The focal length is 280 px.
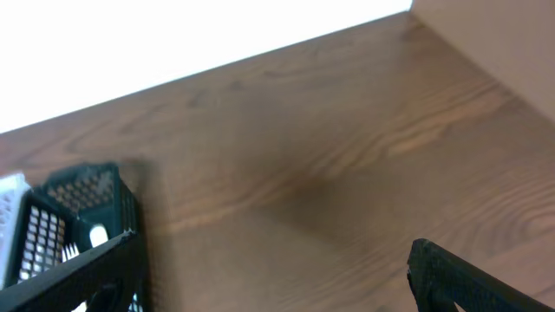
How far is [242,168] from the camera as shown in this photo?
46.3cm

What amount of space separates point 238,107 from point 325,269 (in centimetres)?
33.1

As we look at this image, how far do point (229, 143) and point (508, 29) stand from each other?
52.4 cm

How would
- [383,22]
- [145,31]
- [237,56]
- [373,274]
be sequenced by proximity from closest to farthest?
[373,274] → [145,31] → [237,56] → [383,22]

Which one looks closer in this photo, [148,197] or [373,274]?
[373,274]

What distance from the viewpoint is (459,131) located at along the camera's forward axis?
46.1cm

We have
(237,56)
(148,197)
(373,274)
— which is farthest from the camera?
(237,56)

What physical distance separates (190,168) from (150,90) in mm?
239

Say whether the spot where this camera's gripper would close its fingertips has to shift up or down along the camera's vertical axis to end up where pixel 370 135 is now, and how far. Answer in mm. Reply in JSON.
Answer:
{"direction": "up", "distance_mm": 67}

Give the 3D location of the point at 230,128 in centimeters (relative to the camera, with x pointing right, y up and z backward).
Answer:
(-8.1, 4.8, -51.4)

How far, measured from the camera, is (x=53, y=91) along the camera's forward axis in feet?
1.732

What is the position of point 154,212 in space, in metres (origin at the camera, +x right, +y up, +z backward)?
(-0.185, -0.089, -0.432)

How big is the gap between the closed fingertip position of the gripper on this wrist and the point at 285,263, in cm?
29.6

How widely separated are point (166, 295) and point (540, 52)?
0.673m

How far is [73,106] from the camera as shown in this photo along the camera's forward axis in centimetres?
56.6

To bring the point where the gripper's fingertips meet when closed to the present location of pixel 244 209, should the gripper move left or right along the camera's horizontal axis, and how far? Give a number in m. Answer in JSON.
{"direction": "left", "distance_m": 0.044}

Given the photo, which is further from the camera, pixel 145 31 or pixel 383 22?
pixel 383 22

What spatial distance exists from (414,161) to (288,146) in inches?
7.88

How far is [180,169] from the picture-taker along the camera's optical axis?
47.4 centimetres

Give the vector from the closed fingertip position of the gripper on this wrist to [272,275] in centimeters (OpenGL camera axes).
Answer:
(-0.3, -12.1, -26.9)

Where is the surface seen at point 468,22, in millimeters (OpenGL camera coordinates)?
(382, 260, -548)

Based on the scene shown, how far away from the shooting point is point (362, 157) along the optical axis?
1.482 feet

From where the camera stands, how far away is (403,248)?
0.366 metres

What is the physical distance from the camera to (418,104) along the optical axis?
503mm

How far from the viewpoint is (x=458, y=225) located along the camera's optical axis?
374 mm

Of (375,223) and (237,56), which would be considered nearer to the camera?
(375,223)

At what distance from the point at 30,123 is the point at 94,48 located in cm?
22.7
